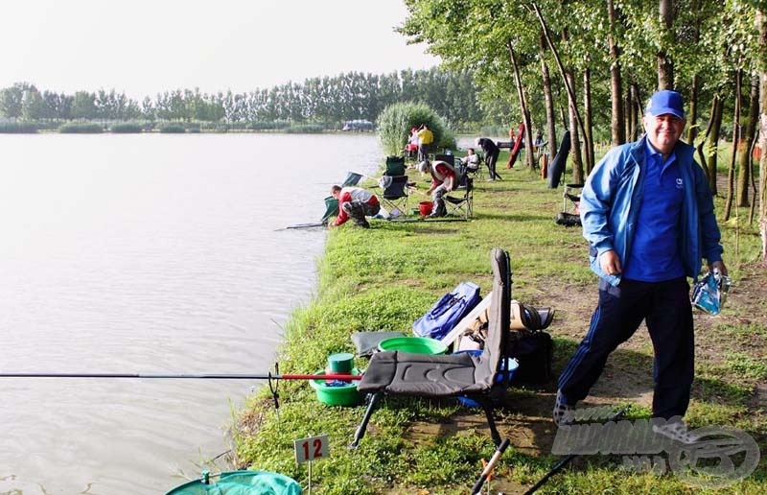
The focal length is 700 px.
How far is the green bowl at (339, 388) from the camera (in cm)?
443.0
